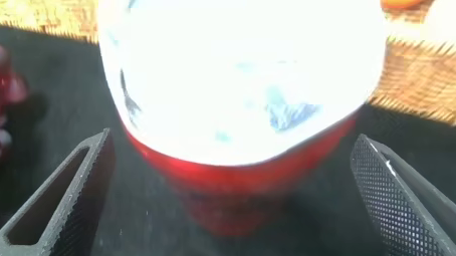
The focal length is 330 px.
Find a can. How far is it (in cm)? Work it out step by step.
Location: (241, 106)
Edge pixels: (116, 105), (360, 105)
Size in the image = 360 - 116 = 244 px
Real size ≈ 4.3 cm
Depth = focal length * real size / size in the image = 330 * 4.3 / 244 = 5.8 cm
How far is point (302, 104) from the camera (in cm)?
5.7
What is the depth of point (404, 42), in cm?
15.0
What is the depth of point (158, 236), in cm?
19.2
